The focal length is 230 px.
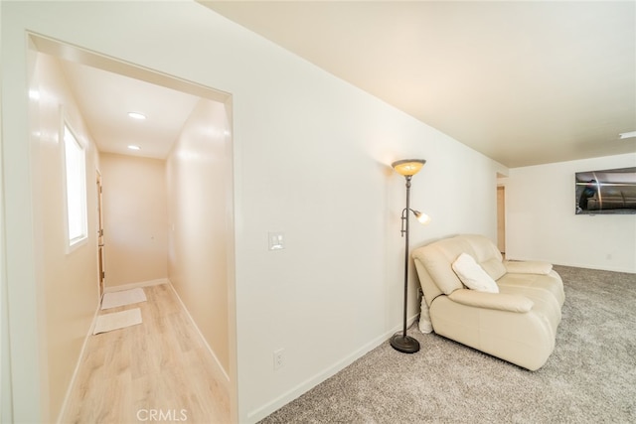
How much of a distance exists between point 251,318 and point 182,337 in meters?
1.63

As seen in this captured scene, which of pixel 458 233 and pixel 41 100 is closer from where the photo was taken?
pixel 41 100

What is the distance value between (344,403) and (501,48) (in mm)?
2575

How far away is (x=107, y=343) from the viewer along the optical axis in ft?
7.64

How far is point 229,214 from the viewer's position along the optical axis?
4.51ft

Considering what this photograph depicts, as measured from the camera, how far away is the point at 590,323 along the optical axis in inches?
97.7

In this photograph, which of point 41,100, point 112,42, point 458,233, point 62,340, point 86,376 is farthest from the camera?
point 458,233

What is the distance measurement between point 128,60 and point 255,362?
1731mm

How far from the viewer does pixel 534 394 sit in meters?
1.57

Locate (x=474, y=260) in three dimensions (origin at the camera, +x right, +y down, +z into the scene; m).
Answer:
(1.75, 0.54, 2.56)

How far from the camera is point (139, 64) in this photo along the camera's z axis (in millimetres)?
1063

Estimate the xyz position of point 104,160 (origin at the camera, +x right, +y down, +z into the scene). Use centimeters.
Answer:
(-361, -88, 389)

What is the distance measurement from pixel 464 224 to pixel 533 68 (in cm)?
245

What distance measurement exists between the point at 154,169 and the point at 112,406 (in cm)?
387

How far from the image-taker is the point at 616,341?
2148 millimetres

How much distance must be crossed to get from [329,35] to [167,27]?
0.88 meters

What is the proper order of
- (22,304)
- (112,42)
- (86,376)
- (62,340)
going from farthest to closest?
(86,376)
(62,340)
(112,42)
(22,304)

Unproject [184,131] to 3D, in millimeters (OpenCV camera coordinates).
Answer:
(-1640, -988, 2816)

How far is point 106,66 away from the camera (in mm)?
1059

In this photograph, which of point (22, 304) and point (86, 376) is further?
point (86, 376)

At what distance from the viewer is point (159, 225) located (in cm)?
438

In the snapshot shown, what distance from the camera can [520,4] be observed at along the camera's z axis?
1.20m

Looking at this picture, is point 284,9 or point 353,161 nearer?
point 284,9
